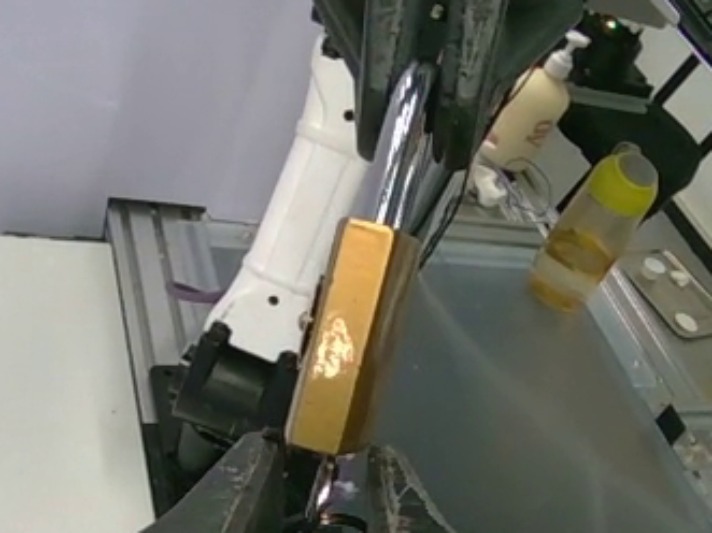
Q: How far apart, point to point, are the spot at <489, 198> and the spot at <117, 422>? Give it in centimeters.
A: approx. 59.6 cm
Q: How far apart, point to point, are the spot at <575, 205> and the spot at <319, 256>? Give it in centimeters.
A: approx. 48.5 cm
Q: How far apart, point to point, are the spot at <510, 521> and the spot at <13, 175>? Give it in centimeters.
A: approx. 52.3 cm
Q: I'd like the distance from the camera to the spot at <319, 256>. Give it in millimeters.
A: approx. 561 mm
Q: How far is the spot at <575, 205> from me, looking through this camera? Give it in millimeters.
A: approx. 974 mm
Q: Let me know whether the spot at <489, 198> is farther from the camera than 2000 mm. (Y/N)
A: N
